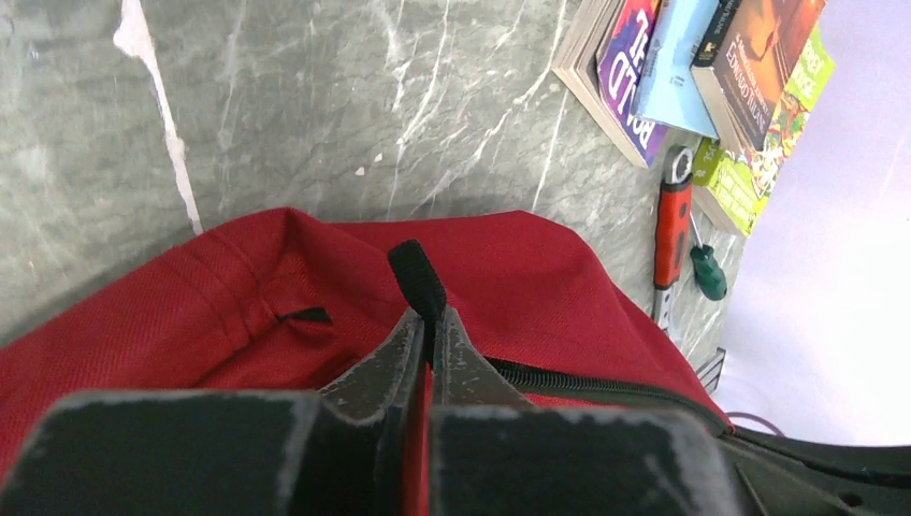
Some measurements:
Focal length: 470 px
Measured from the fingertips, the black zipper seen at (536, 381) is 6 cm away.
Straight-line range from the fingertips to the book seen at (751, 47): 32 cm.
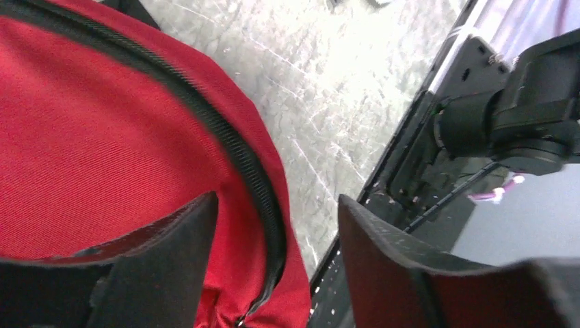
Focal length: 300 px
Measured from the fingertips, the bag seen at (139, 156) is 10 cm away.
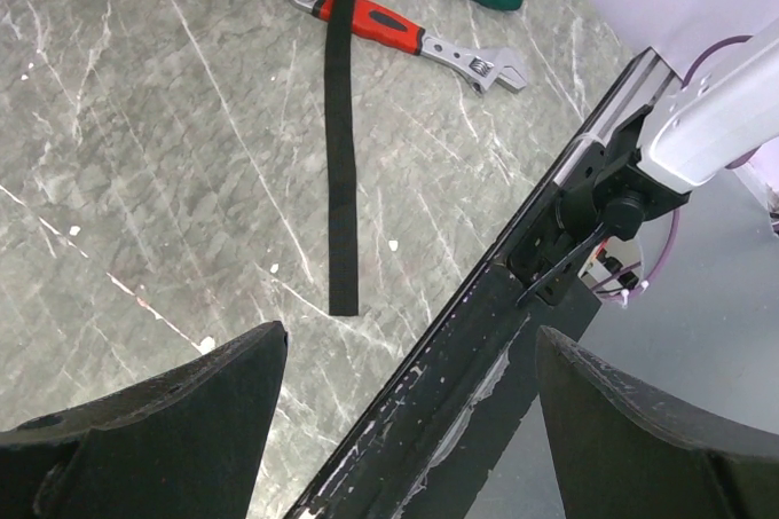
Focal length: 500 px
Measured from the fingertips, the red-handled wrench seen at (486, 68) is 44 cm away.
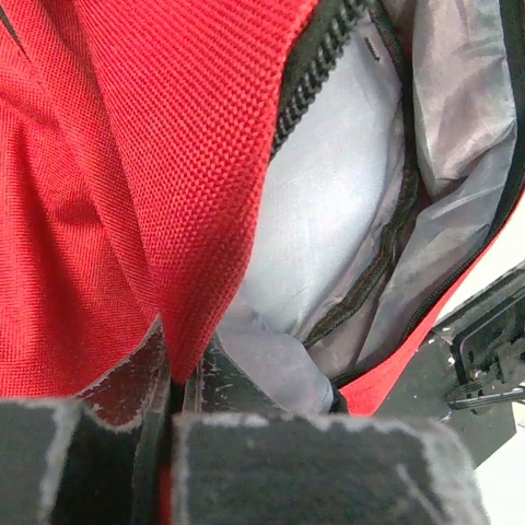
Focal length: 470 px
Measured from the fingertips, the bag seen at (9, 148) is 10 cm away.
